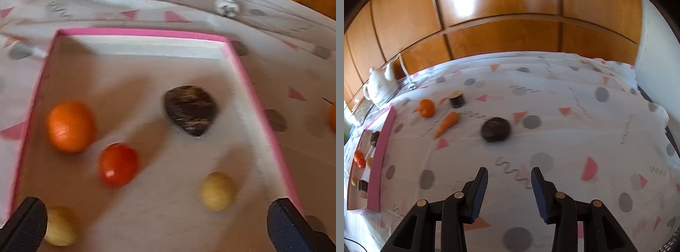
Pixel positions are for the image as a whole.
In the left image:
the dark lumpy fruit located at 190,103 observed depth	239mm
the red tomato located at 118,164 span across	29mm
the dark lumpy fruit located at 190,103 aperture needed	46mm
